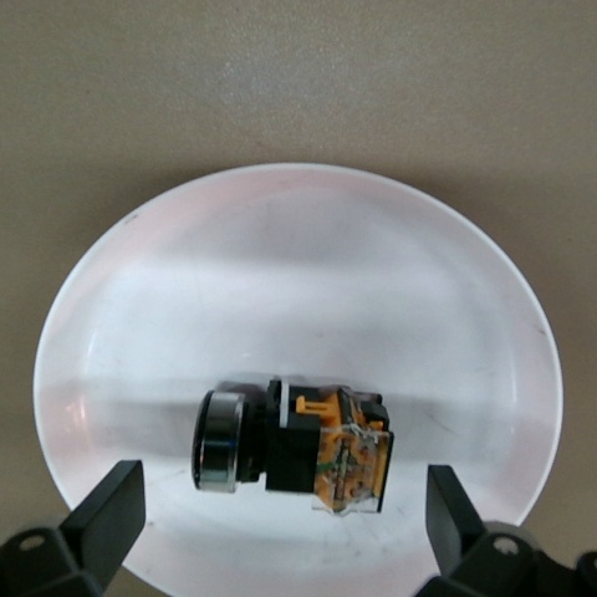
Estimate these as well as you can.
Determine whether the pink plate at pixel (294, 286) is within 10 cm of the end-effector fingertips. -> yes
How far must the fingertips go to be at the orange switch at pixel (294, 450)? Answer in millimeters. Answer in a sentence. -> The distance separating the orange switch at pixel (294, 450) from the fingertips is 11 mm.
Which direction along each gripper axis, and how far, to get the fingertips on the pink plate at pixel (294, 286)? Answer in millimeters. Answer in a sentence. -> The fingertips will meet the pink plate at pixel (294, 286) after a gripper-frame move of 1 mm to the right, 63 mm up and 16 mm forward.
